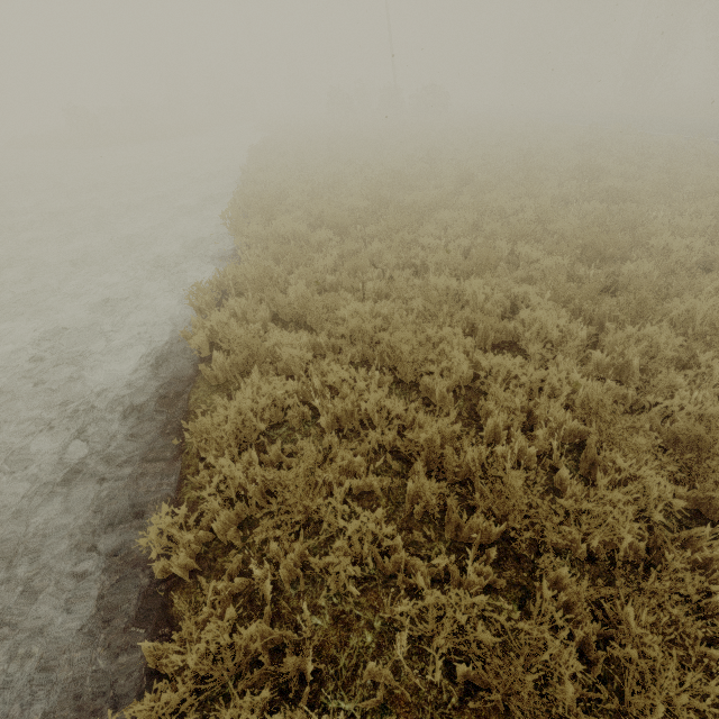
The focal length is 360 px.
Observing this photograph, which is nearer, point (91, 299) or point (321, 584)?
point (321, 584)

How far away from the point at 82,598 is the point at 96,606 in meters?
0.17

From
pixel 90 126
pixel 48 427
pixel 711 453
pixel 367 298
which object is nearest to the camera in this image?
pixel 711 453

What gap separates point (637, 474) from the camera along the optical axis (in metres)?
2.84

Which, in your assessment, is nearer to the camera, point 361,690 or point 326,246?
point 361,690

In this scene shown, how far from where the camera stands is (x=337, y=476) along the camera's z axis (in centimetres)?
319

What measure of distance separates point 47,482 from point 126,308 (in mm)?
3902

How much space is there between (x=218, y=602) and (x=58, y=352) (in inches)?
198

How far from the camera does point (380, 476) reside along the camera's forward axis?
10.7 ft

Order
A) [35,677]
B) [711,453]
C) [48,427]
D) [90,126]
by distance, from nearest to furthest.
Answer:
[35,677], [711,453], [48,427], [90,126]

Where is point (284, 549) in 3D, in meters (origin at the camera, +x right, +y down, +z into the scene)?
(-0.60, 1.53, 2.88)

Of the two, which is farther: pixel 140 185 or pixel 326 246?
pixel 140 185

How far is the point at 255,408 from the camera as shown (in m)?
3.69

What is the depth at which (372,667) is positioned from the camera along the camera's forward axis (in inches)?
85.3

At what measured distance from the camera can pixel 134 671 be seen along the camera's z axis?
2389 mm

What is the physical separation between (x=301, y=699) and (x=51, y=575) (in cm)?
230

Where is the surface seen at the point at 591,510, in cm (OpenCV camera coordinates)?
(182, 119, 282)

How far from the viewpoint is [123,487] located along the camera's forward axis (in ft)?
11.6

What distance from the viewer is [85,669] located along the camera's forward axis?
2422mm

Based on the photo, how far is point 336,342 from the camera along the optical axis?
484 centimetres

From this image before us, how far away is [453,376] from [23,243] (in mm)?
12694

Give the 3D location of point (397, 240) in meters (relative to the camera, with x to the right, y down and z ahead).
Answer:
(0.70, -2.21, 6.71)
